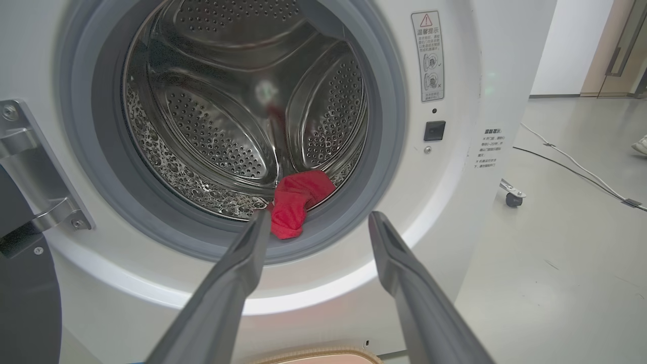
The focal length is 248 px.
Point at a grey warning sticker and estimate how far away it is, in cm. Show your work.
Location: (427, 56)
Opposite edges: (418, 57), (443, 54)
Apparent span = √((443 - 418)² + (57 - 54)²) = 25 px
Real span ≈ 2.1 cm
Distance from the camera = focal length × real span / apparent span = 248 × 2.1 / 25 = 20.8 cm
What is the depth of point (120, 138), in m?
0.249
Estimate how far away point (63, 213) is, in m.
0.224
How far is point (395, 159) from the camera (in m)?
0.242
